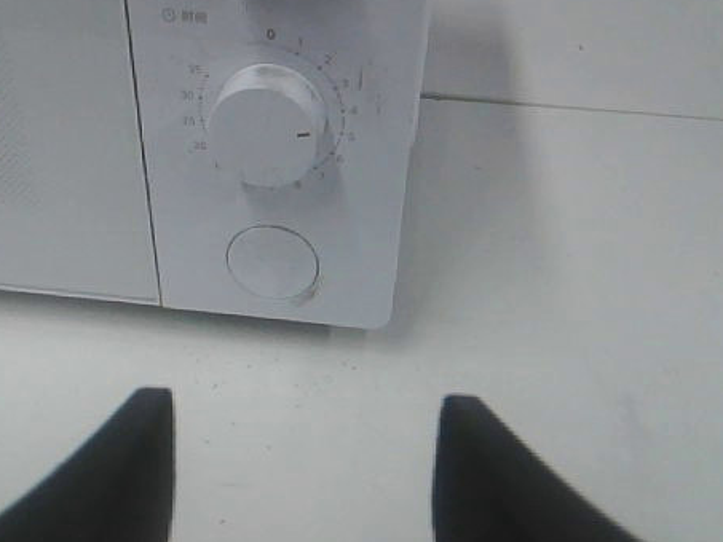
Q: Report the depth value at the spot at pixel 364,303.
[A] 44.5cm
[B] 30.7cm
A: B
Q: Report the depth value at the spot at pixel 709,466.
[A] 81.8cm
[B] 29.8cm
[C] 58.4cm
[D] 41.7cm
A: B
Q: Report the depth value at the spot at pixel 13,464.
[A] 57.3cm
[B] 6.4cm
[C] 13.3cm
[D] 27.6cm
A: D
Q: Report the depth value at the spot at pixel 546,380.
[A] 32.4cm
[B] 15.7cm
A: A
